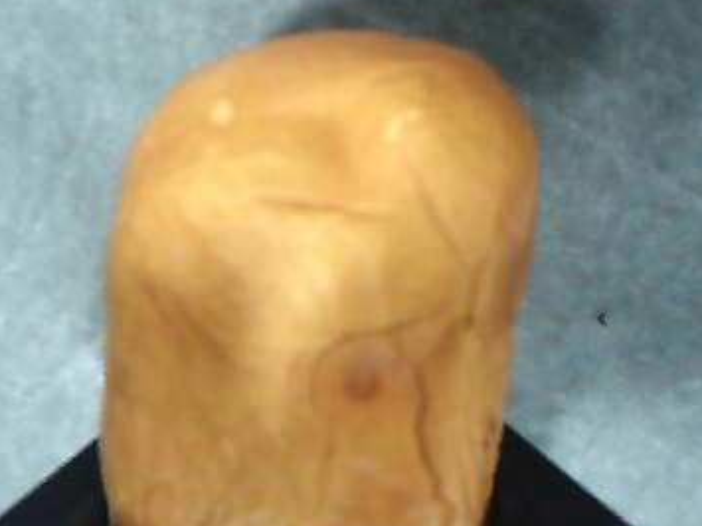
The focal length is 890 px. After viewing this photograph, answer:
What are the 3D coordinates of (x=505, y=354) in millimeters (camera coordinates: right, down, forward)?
(16, 9, 93)

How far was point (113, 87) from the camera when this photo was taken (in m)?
0.129

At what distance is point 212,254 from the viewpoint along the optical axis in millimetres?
82

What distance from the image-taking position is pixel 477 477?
9.2 centimetres

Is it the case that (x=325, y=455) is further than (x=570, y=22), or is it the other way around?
(x=570, y=22)

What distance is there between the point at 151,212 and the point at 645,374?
0.083 meters

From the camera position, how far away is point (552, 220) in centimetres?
12.9

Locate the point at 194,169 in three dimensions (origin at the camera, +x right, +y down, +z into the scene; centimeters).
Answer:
(-1.5, -0.9, 8.4)

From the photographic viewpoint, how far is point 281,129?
85 mm

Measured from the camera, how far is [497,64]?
124 millimetres

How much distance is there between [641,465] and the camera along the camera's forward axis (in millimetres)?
140

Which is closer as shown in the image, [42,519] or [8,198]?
[42,519]

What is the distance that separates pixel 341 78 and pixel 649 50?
2.10 inches

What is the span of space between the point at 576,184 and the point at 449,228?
5.0 cm

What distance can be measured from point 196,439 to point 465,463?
0.027 meters

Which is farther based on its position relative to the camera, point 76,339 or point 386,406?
point 76,339

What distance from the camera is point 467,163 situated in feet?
0.280

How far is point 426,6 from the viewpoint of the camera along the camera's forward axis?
0.400 ft

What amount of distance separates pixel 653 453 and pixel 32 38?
0.365 ft

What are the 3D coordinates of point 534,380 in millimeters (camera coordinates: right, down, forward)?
(28, 18, 137)
